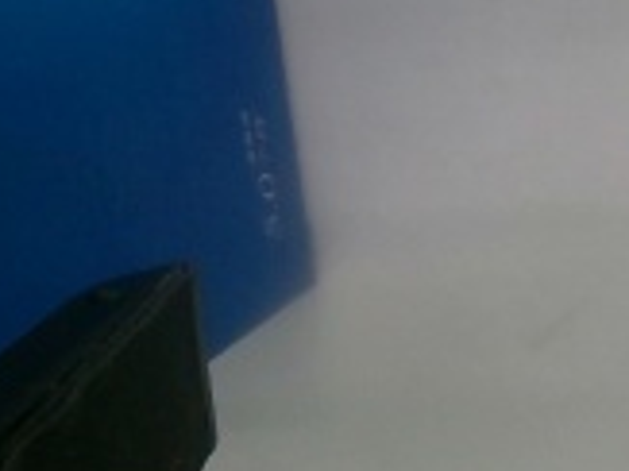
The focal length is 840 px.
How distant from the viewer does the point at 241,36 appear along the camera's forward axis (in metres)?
0.215

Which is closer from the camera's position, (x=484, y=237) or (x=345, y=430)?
(x=484, y=237)

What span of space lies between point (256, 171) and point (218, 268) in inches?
1.36

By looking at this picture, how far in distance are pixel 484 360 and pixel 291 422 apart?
0.063m

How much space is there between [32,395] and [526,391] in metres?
0.189

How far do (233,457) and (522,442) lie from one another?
90 mm

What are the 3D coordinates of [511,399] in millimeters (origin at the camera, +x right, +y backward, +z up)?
(58, -242, -49)

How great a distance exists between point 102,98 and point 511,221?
0.122 meters

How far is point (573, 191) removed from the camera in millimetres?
226

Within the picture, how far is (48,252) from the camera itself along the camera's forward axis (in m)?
0.130

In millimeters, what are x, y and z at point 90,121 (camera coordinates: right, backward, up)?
(-36, -149, 19)

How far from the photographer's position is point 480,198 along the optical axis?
0.768ft

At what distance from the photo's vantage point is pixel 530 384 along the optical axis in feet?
0.785

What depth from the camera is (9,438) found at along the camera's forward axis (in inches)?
2.69

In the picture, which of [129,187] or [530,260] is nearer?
[129,187]

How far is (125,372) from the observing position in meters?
0.082

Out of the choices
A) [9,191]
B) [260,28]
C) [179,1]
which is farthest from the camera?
[260,28]

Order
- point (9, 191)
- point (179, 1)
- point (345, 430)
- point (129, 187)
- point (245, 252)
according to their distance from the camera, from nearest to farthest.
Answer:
point (9, 191), point (129, 187), point (179, 1), point (245, 252), point (345, 430)

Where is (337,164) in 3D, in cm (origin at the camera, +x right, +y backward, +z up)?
(0.7, -24.4, 2.0)

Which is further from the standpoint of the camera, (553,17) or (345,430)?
(345,430)

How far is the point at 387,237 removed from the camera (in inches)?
9.60

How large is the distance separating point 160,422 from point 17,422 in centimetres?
2.0

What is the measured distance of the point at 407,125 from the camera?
236 millimetres
